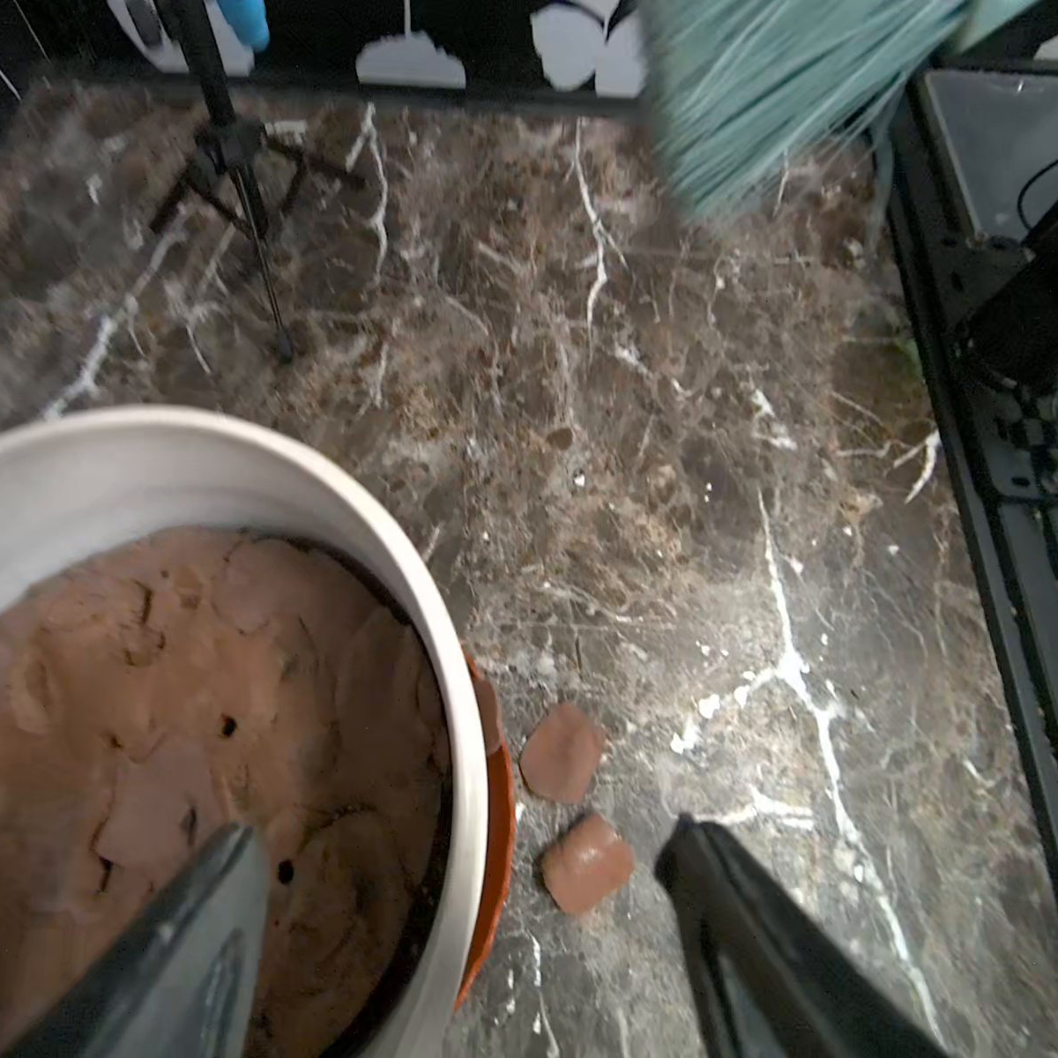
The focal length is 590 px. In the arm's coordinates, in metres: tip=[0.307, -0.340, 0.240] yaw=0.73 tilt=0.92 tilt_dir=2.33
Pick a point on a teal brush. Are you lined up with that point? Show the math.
Teal brush: at (767, 75)
Going straight down, the gripper lands at: (476, 840)
Gap right in the picture ≈ 0.060 m
Gap up in the picture ≈ 0.125 m
Picture right, in the arm's axes = (cos(yaw), sin(yaw)) = (cos(0.73), sin(0.73)) = (0.745, 0.667)
Picture up, in the arm's axes = (-sin(yaw), cos(yaw)) = (-0.667, 0.745)
Move = gap right * picture right + gap up * picture up = 0.060 * (0.745, 0.667) + 0.125 * (-0.667, 0.745) = (-0.039, 0.133) m
Goal = tip + move = (0.307, -0.340) + (-0.039, 0.133) = (0.268, -0.207) m
Length of the move = sqrt((-0.039)^2 + 0.133^2) = 0.139 m
Lined up (within 0.02 m)? 0.139 >= 0.02, so no
